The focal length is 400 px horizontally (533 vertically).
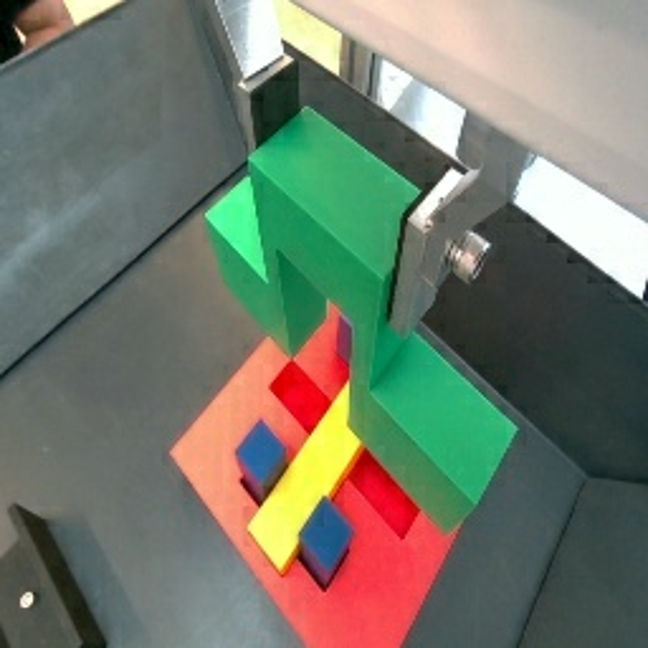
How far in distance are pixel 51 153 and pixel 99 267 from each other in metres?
0.11

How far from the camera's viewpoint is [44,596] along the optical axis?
357mm

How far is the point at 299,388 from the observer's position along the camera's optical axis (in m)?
0.43

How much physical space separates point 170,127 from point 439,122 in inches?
15.98

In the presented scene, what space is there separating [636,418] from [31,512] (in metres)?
0.56

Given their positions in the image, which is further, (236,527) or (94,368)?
(94,368)

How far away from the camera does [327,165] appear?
14.1 centimetres

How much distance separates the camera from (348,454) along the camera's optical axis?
0.34 metres

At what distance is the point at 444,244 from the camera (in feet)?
0.36

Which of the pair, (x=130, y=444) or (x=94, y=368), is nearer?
(x=130, y=444)

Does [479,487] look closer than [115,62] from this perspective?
Yes

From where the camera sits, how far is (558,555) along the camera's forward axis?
379mm

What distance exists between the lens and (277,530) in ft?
1.03

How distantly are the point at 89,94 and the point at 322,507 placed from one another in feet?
1.55

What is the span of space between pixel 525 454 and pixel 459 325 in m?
0.12

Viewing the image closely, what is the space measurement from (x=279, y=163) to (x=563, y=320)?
0.32 meters

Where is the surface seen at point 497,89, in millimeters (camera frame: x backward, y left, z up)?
(-66, -31, 30)

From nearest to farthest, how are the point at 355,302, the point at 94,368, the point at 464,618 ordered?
the point at 355,302 < the point at 464,618 < the point at 94,368

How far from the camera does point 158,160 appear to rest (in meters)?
0.53

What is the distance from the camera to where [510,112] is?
0.07 m

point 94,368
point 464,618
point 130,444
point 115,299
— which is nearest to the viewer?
point 464,618

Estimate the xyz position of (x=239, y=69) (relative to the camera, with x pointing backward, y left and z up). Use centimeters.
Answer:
(-13.3, 2.6, 6.4)

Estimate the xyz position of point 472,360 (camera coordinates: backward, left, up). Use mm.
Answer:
(-461, -182, -32)
